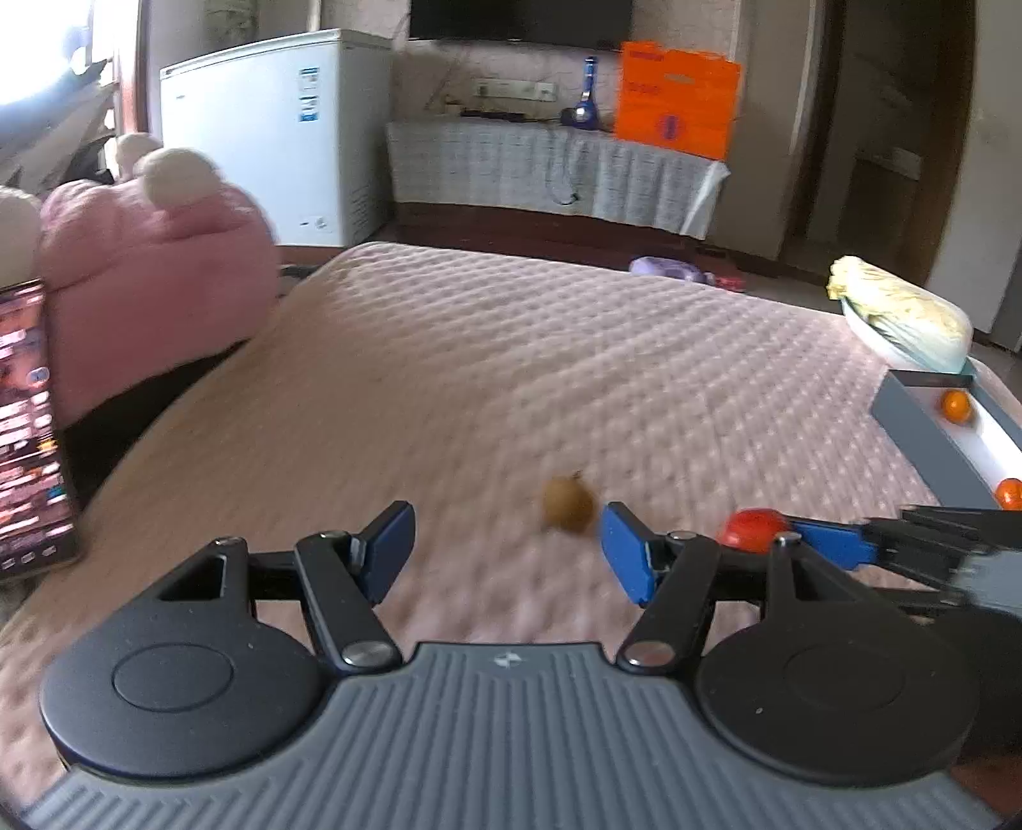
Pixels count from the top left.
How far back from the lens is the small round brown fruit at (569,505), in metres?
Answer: ~0.211 m.
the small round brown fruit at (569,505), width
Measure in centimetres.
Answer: ~2.5 cm.
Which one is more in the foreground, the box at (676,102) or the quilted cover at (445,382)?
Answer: The quilted cover.
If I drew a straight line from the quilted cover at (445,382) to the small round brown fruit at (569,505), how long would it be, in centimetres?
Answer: ~13.0 cm.
